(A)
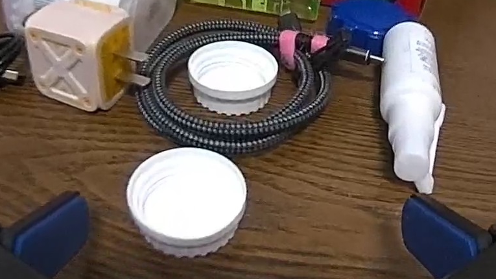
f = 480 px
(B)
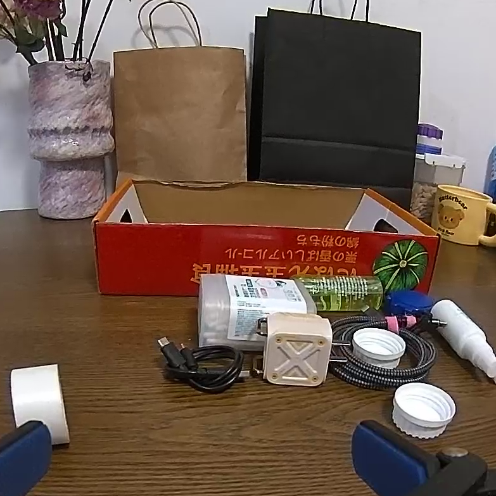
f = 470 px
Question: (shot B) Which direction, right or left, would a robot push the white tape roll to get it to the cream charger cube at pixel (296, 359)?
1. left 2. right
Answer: 2.

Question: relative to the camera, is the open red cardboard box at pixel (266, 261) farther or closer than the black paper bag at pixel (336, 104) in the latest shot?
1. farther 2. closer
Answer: 2.

